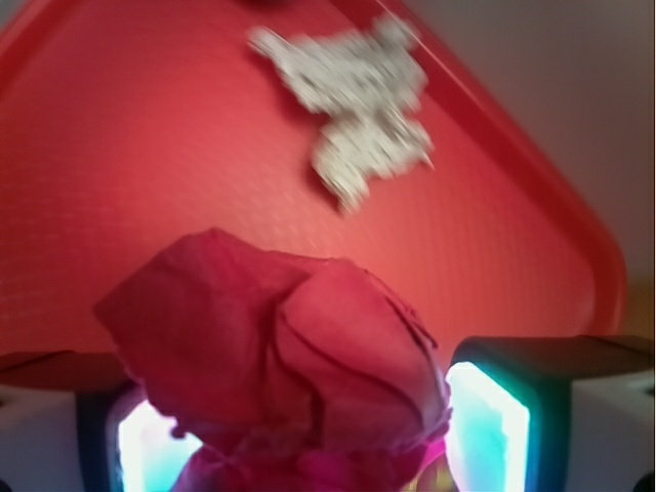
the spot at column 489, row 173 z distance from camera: 20.6 cm
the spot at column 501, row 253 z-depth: 21.3 cm
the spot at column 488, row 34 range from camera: 16.9 cm
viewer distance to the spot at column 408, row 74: 16.8 cm
